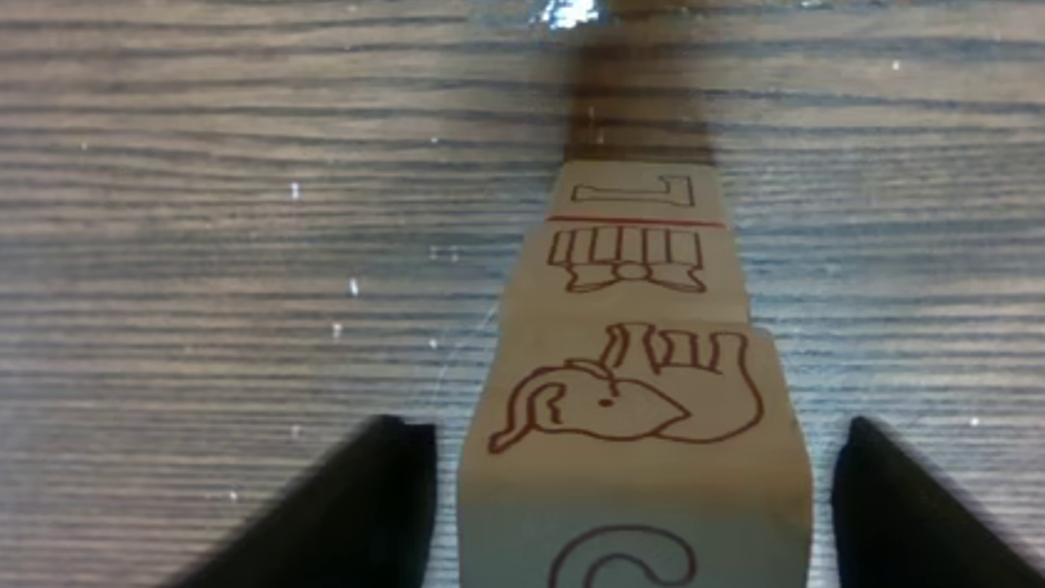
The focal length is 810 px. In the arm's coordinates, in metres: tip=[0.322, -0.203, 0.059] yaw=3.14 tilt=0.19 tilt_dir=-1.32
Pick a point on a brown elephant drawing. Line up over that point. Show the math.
Brown elephant drawing: at (666, 388)
Going straight down, the gripper lands at: (597, 463)
Error right in the picture ≈ 0.007 m
Error up in the picture ≈ 0.015 m
Picture right, in the arm's axes = (cos(yaw), sin(yaw)) = (cos(3.14), sin(3.14)) = (-1.000, 0.002)
Picture up, in the arm's axes = (-sin(yaw), cos(yaw)) = (-0.002, -1.000)
Move = error right × picture right + error up × picture up = 0.007 × (-1.000, 0.002) + 0.015 × (-0.002, -1.000) = (-0.007, -0.015) m
Target = tip + move = (0.322, -0.203) + (-0.007, -0.015) = (0.315, -0.218) m
Distance to move = √((-0.007)² + (-0.015)²) = 0.017 m
Lined up already (within 0.02 m)? 0.017 < 0.02, so yes
